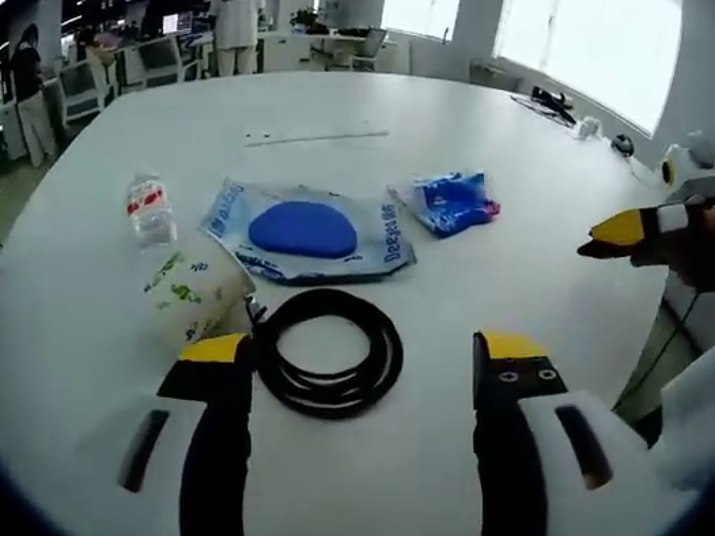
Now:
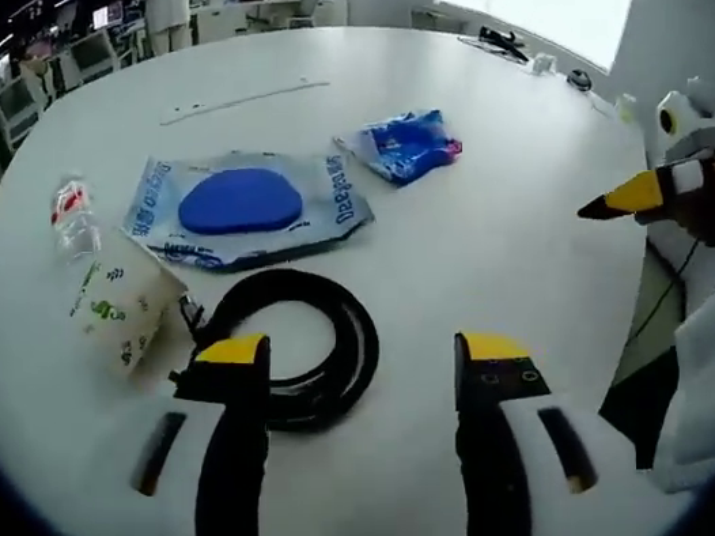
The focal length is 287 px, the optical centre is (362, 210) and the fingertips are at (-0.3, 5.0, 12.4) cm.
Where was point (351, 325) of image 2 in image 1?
[384, 342]
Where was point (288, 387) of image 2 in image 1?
[325, 380]
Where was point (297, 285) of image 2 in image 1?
[344, 304]
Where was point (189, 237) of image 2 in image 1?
[256, 251]
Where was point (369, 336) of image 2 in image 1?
[396, 351]
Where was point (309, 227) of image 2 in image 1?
[361, 261]
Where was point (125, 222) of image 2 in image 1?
[202, 227]
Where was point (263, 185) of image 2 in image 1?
[324, 219]
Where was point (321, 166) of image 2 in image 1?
[376, 211]
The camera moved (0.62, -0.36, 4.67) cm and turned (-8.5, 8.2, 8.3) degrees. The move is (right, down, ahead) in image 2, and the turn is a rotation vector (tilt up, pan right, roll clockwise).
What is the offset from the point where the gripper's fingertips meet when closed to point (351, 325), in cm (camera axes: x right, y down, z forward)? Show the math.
Same point in image 1: (384, 342)
Lens distortion: too large to triangulate
Depth by eye ≈ 16.8 cm
Right of the camera ≈ -0.7 cm
Down from the camera ≈ 7.1 cm
From the fingertips = (right, down, depth) - fingertips = (-0.7, 7.1, 16.8) - (-0.3, 5.0, 12.4) = (-0.4, 2.1, 4.4) cm
Between the fingers? no
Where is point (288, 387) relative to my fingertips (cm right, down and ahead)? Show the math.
Same point in image 1: (325, 380)
Lens distortion: noticeable, but triangulation still works here
With the camera's turn undone = (325, 380) rotated by (8.5, -8.2, -8.3) degrees = (308, 336)
Disparity in y = 336 - 387 = -51 px
Pixels from centre = 336 - 210 = 126 px
Depth = (focal length · move down - pixels from centre · move ahead) / disparity = (287 · (-0.36) - 126 · 4.67) / (-51) = (-103.32 - 588.42) / (-51) = -691.74 / (-51) = 13.6 cm
Right of the camera ≈ -4.1 cm
Down from the camera ≈ 10.0 cm
From the fingertips = (right, down, depth) - fingertips = (-4.1, 10.0, 13.6) - (-0.3, 5.0, 12.4) = (-3.8, 5.0, 1.2) cm
Between the fingers? no
